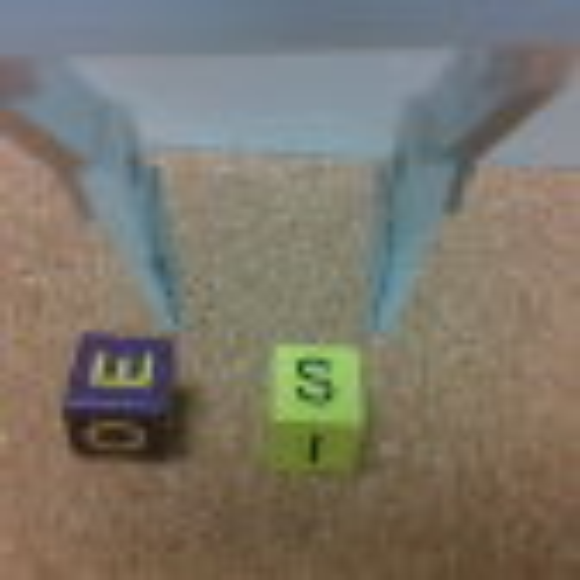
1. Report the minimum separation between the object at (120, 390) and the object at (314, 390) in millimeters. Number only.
36
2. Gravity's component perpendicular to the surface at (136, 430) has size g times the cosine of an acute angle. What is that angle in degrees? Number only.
88
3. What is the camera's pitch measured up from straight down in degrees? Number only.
42
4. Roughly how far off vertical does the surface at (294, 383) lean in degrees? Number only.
89
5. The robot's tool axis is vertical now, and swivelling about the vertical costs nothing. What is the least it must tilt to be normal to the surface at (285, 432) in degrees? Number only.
88
